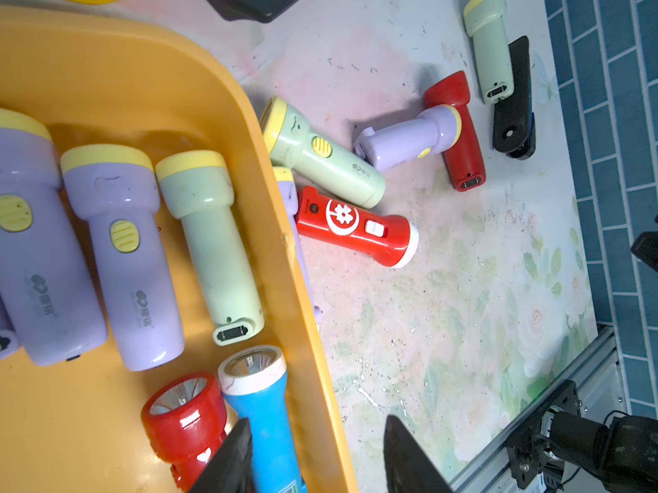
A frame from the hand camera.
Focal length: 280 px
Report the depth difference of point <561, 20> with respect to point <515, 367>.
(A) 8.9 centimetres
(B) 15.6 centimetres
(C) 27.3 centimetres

B

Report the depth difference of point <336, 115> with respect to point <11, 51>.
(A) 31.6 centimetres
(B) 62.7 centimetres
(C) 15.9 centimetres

C

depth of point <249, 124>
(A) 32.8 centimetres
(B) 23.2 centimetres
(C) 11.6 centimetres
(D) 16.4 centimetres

D

